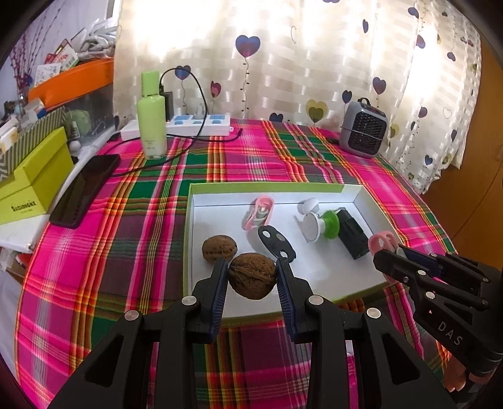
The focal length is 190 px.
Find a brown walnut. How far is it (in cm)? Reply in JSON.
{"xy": [252, 275], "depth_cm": 10.6}
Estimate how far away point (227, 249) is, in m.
0.165
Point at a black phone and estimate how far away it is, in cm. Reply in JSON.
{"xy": [86, 188], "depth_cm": 21.4}
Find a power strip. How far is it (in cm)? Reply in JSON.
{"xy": [191, 125], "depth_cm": 35.4}
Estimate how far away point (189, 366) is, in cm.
4.7
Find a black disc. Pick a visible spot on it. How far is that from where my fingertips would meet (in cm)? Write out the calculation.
Where the fingertips would meet: pixel (250, 264), depth ~ 13.1 cm
Black disc: pixel (277, 243), depth ~ 18.3 cm
Forward = object depth - fingertip depth = 18.3 - 13.1 = 5.2 cm
Right of the fingertips ~ 2.5 cm
Down from the fingertips ~ -0.6 cm
Straight-line distance = sqrt(forward**2 + right**2 + down**2) = sqrt(5.2**2 + 2.5**2 + (-0.6)**2) = 5.8 cm
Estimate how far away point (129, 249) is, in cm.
17.7
